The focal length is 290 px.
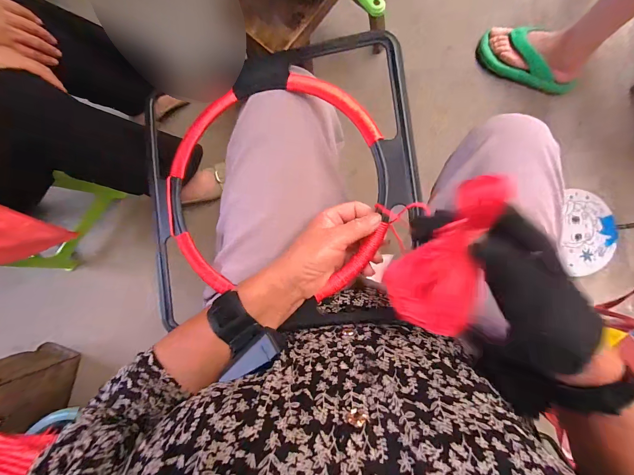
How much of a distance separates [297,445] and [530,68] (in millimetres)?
982

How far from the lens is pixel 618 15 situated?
1.970ft

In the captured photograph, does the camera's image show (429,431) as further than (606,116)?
No

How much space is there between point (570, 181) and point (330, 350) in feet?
3.224

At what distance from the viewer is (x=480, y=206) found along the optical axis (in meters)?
0.212

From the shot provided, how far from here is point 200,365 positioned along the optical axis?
0.273 meters

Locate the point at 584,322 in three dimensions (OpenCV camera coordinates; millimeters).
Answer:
(210, 67, 224)

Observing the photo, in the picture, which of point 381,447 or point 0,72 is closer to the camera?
point 381,447

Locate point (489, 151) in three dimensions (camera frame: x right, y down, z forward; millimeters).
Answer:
(221, -110, 365)

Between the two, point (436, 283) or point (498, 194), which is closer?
point (498, 194)

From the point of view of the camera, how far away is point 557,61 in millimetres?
720

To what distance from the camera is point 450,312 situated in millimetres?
230

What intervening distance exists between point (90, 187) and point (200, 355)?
768mm

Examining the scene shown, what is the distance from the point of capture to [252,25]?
1.820ft

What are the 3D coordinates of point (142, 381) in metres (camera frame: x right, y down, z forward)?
(-0.161, 0.133, 0.262)

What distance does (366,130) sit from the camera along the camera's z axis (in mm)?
321

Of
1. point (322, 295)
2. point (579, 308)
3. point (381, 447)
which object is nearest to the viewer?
point (381, 447)

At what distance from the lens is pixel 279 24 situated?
22.36 inches

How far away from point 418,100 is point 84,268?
1224 mm

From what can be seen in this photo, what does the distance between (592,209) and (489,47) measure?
50.6 cm

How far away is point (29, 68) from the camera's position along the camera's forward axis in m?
0.470

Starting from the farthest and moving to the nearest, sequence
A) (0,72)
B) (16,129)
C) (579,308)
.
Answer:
(16,129) > (0,72) > (579,308)

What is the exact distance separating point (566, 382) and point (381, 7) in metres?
0.500
